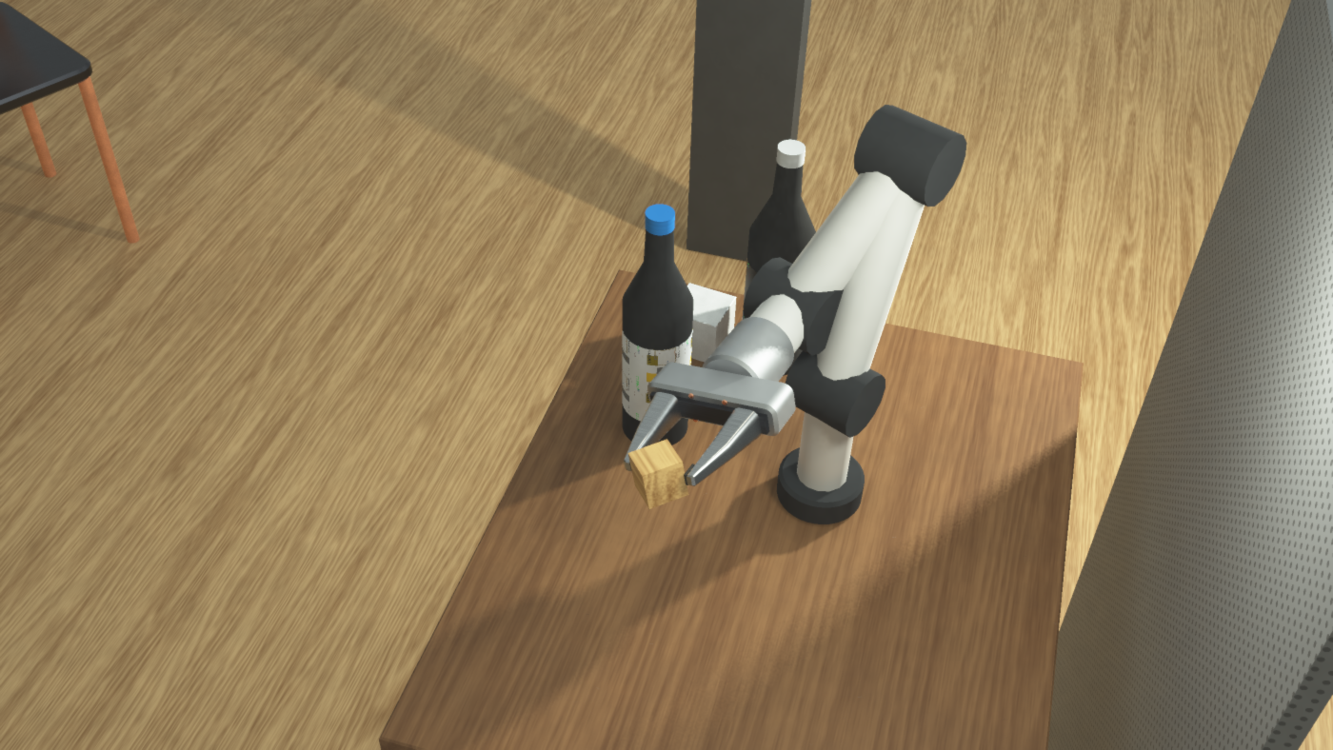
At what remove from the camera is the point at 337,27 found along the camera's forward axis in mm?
3904

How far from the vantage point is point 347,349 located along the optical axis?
288.4 centimetres

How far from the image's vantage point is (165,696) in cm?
224.4

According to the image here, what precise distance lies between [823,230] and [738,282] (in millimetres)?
1807

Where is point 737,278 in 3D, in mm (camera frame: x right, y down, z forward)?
(163, -223, 3093)

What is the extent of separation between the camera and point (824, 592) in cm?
137.9

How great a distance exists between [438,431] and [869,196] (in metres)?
1.628

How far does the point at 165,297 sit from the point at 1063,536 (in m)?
2.219

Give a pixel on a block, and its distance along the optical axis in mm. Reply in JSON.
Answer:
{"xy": [658, 474], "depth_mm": 1116}

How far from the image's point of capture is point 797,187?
1.459 metres

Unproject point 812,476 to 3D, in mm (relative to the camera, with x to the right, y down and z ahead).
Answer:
(155, 107, 1424)

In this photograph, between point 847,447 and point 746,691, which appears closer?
point 746,691

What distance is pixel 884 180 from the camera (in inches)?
48.60

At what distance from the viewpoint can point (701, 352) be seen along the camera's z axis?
1623mm

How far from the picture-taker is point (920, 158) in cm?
120.5

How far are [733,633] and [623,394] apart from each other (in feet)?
1.018

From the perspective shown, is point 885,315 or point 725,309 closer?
point 885,315

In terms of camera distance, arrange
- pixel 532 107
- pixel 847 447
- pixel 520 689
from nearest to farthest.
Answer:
pixel 520 689 → pixel 847 447 → pixel 532 107
